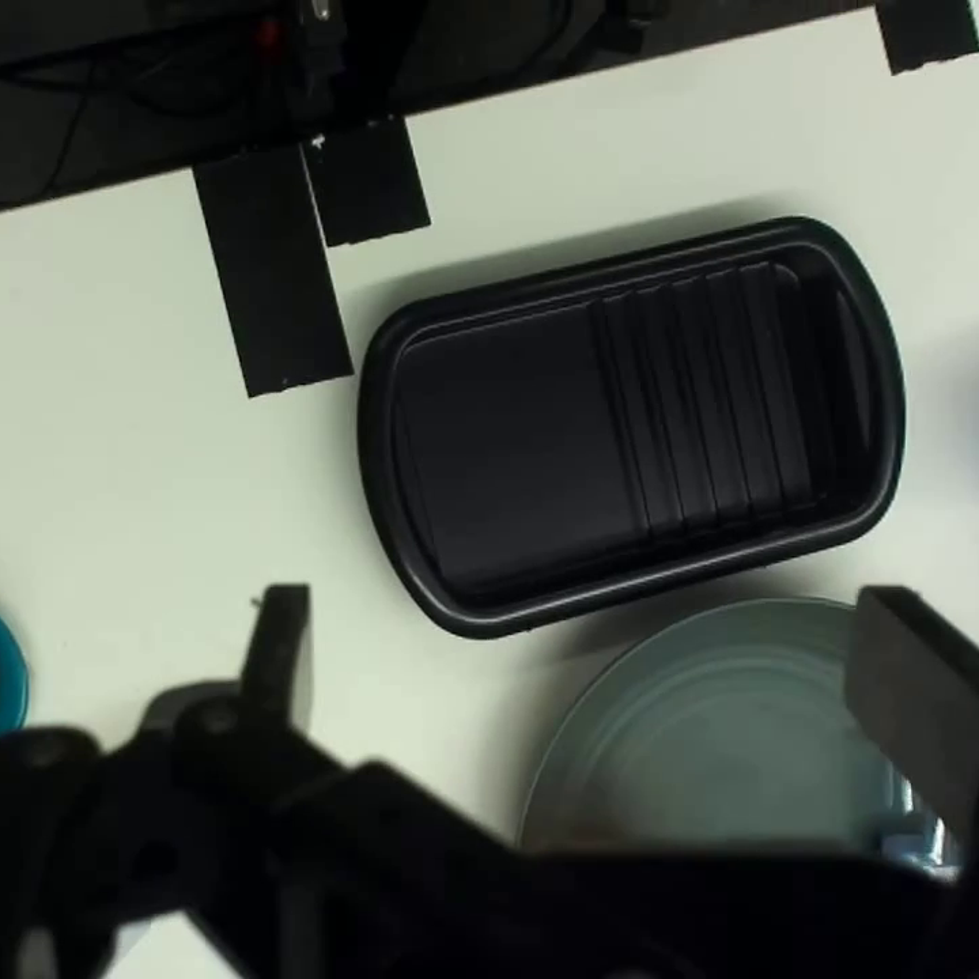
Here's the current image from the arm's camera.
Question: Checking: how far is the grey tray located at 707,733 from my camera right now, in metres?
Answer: 0.498 m

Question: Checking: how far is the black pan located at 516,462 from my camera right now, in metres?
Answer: 0.483 m

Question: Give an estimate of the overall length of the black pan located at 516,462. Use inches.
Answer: 10.4 in

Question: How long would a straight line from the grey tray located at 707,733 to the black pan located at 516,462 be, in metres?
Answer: 0.167 m

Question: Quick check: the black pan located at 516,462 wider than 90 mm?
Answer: yes

